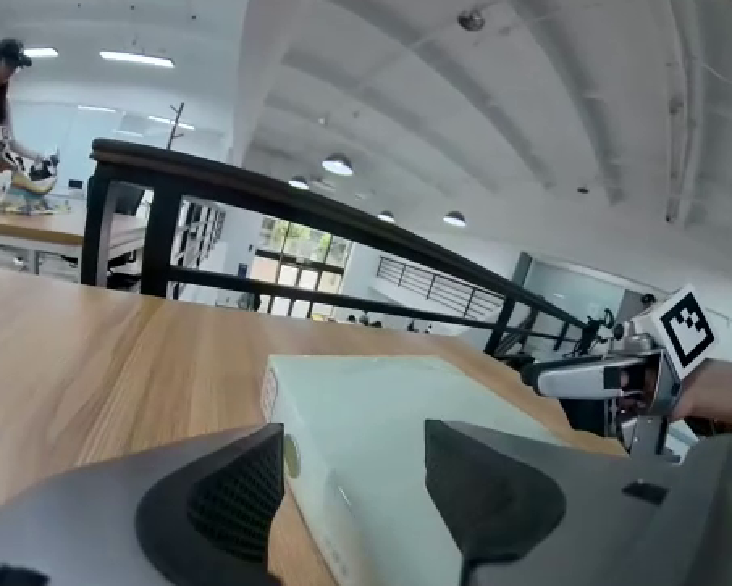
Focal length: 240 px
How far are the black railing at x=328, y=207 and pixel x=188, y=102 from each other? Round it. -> Looks like 5.5 metres.
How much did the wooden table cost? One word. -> Unknown
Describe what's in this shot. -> A gripper's two dark fingers are at a pale flat box on a wooden table, with a black railing, a second gripper-like device on the right and a large white-ceilinged indoor space behind.
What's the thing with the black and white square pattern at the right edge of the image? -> A fiducial marker tag
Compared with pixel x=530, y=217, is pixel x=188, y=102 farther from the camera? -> No
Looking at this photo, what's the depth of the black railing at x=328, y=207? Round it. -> 0.6 metres.
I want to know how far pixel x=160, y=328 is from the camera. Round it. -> 0.3 metres, roughly.
